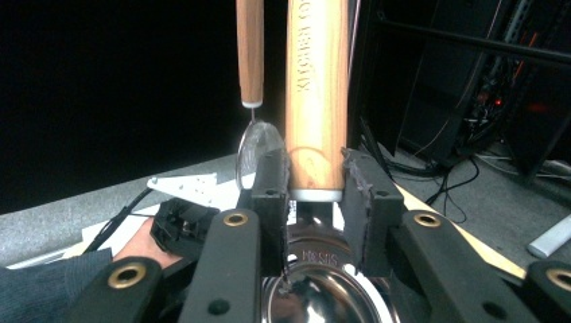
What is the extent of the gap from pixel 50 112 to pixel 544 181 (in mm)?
2415

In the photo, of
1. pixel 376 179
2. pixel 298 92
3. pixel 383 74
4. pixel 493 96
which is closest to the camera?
pixel 376 179

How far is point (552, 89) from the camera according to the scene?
142.0cm

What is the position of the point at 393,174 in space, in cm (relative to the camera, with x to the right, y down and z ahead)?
(63.3, 7.7, 169.8)

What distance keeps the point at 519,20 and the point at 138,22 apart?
160.7cm

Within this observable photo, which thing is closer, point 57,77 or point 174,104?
point 57,77

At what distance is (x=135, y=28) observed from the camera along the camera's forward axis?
1008 mm

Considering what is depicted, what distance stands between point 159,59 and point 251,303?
1220 mm

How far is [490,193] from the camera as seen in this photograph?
1575 mm

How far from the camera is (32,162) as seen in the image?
106.5 cm

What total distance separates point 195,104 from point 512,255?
1.503 meters

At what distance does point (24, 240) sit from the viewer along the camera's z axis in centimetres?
122.5

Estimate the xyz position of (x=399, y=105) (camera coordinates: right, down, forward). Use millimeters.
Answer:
(579, -281, 1479)

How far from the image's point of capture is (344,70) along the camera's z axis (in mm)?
108

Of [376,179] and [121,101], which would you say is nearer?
[376,179]

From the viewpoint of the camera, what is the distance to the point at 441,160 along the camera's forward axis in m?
1.634

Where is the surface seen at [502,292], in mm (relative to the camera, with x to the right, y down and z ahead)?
(37, 23, 50)

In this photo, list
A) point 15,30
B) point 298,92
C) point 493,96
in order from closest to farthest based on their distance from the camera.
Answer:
1. point 298,92
2. point 15,30
3. point 493,96

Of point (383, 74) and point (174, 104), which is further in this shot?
point (383, 74)

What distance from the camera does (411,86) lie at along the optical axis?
1.390 metres

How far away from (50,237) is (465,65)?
198.0 centimetres

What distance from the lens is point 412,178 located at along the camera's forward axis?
1.677 m

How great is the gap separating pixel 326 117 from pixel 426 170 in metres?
1.781
